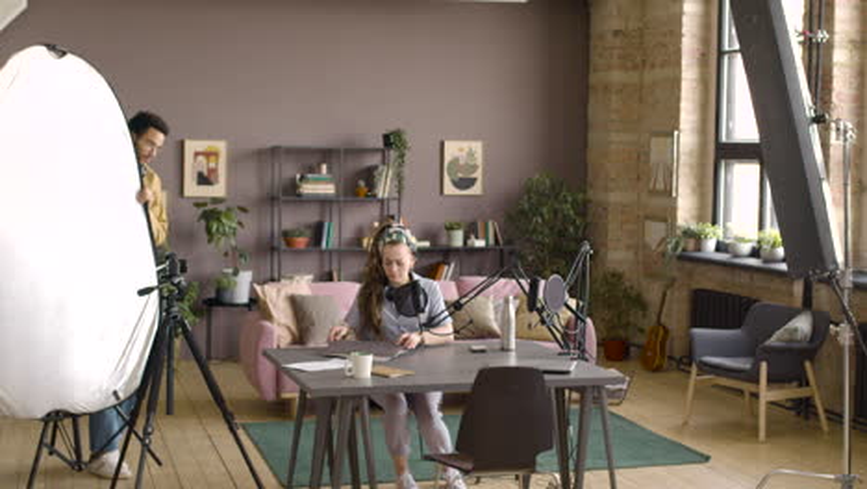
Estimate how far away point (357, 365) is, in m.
4.73
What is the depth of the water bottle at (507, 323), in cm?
549.6
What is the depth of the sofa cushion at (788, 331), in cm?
737.5
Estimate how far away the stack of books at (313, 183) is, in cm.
984.4
